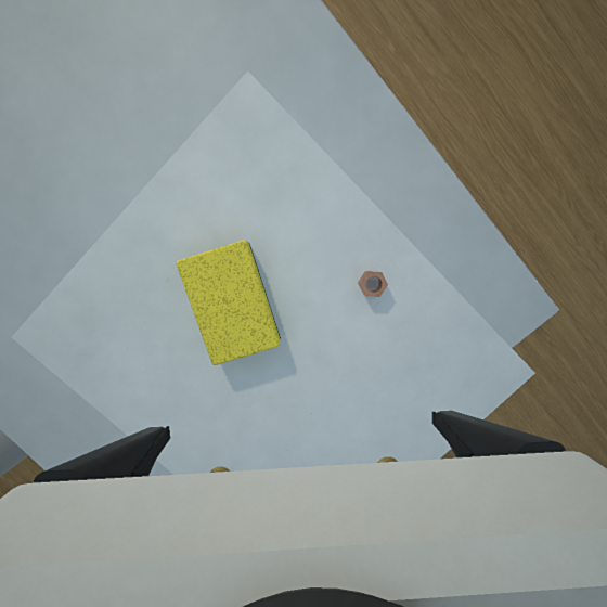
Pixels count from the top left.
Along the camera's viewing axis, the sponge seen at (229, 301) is 33 centimeters out.
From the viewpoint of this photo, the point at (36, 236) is 35 centimeters away.
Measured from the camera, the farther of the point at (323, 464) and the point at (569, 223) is the point at (569, 223).
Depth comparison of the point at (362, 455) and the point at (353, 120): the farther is the point at (362, 455).
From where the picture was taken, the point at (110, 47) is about 32 centimeters away.
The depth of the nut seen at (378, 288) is 35 centimeters.
